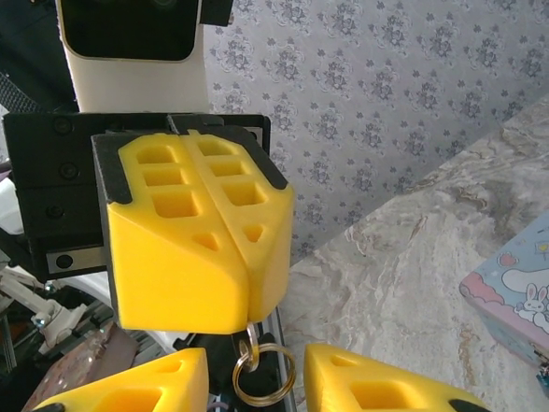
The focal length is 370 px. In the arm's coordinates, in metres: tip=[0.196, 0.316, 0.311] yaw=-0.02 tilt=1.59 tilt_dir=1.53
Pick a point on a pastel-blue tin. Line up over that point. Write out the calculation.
Pastel-blue tin: at (513, 290)
Going straight down, the gripper lands at: (255, 362)
Error right in the image ~ 0.117 m
Error up in the image ~ 0.181 m
Image right, in the arm's axes = (cos(yaw), sin(yaw)) = (cos(-0.02), sin(-0.02)) = (1.000, -0.020)
Image up, in the arm's axes = (-sin(yaw), cos(yaw)) = (0.020, 1.000)
Move = error right * image right + error up * image up = 0.117 * (1.000, -0.020) + 0.181 * (0.020, 1.000) = (0.121, 0.179) m
Target = tip + move = (0.196, 0.316) + (0.121, 0.179) = (0.317, 0.495) m
Length of the move = sqrt(0.121**2 + 0.179**2) = 0.216 m
Lined up already (within 0.02 m)? 0.216 >= 0.02, so no
